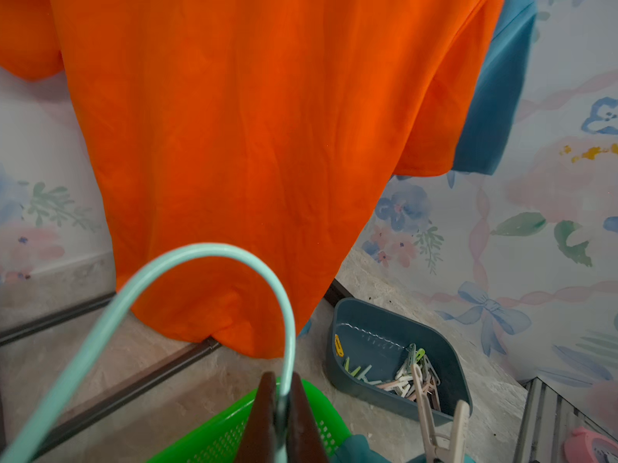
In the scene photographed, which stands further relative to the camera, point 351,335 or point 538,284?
point 538,284

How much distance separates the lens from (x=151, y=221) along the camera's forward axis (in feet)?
1.06

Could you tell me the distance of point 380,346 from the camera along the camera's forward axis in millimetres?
553

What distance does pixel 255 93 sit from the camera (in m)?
0.25

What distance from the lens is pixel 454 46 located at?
227mm

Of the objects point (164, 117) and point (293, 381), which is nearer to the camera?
point (293, 381)

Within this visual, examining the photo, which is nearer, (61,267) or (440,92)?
(440,92)

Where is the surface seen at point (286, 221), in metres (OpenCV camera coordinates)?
(-0.029, -0.011, 0.310)

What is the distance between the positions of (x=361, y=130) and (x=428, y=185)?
1.719 feet

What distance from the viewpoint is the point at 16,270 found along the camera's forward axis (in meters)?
0.40

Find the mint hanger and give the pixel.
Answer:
[216,250]

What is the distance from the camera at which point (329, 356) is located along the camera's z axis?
1.495 feet

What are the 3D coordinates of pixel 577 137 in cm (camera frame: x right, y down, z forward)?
(46.6, -15.4, 51.1)

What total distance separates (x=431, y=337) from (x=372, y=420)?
0.667 feet

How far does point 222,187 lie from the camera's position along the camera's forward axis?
29.8 cm

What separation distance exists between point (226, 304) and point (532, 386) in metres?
0.70

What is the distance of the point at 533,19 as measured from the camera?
0.829 feet

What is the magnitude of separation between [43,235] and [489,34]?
65.4 centimetres
